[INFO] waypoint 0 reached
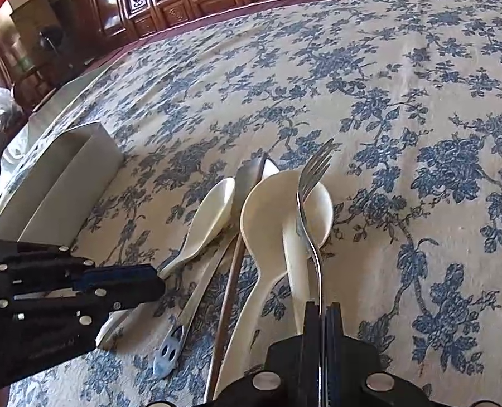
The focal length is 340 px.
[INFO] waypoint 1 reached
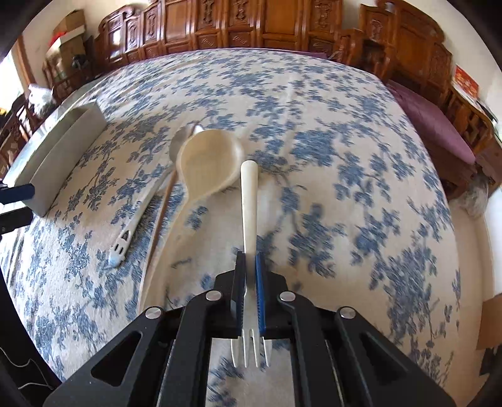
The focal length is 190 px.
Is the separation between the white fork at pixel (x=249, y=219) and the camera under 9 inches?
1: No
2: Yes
2
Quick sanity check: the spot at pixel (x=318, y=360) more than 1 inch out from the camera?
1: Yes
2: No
1
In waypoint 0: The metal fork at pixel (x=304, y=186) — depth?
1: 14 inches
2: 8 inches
2
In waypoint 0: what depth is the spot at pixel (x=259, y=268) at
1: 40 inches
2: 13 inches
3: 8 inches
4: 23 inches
3
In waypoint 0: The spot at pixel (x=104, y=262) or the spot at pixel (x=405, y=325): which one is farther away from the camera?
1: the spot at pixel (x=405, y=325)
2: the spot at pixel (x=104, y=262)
2
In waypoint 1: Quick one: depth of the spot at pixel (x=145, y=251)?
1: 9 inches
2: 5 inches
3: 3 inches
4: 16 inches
2
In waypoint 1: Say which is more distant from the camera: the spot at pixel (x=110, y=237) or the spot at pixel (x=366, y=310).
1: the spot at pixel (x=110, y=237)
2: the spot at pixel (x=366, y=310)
1
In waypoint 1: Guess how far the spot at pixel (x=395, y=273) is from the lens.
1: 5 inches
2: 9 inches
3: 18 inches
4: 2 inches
1
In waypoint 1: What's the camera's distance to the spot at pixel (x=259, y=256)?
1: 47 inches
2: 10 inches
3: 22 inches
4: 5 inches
4
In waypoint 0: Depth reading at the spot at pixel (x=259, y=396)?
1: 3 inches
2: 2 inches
1
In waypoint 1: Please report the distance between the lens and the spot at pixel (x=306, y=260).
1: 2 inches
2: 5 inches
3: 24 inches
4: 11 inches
2
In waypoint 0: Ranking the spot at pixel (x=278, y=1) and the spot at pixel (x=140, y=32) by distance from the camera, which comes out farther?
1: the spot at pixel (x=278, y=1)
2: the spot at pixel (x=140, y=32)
2
